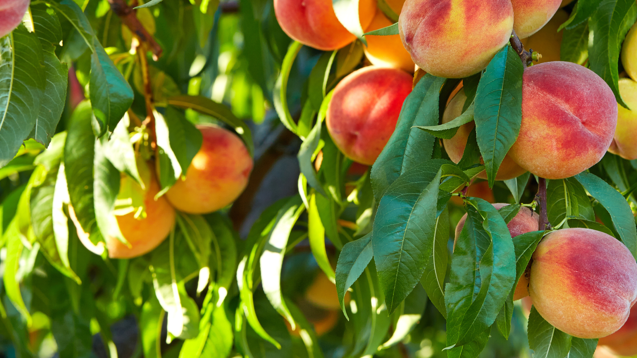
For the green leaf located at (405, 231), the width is 3.5cm.
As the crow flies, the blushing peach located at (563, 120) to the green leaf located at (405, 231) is 11.9cm.
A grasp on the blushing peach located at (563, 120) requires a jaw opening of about 7.3cm.
